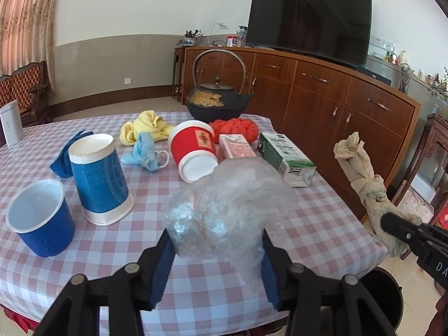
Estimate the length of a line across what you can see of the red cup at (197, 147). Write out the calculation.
Physical span ≈ 6.1 cm
Edge pixels: (173, 157), (214, 141)
Span in the image = √((214 − 173)² + (157 − 141)²) = 44 px
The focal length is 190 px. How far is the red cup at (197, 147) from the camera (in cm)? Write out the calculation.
Distance from the camera = focal length × physical span / span in the image = 190 × 6.1 / 44 = 26.3 cm
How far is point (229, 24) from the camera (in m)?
1.71
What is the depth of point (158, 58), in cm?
218.1
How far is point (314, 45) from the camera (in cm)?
98.2
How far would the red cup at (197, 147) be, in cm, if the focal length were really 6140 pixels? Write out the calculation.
Distance from the camera = focal length × physical span / span in the image = 6140 × 6.1 / 44 = 851.2 cm
